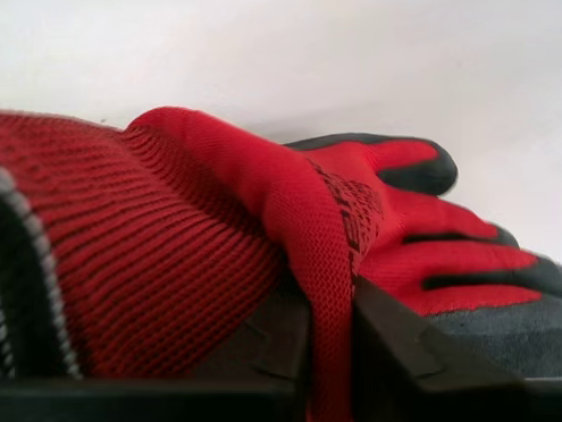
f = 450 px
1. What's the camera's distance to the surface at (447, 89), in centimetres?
36 cm
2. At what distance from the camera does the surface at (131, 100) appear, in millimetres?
318 mm
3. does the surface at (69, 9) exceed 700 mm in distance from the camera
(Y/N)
N
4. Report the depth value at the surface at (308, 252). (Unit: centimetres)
9 cm
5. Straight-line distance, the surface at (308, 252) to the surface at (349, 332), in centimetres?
2 cm
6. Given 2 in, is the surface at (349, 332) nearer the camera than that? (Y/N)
N
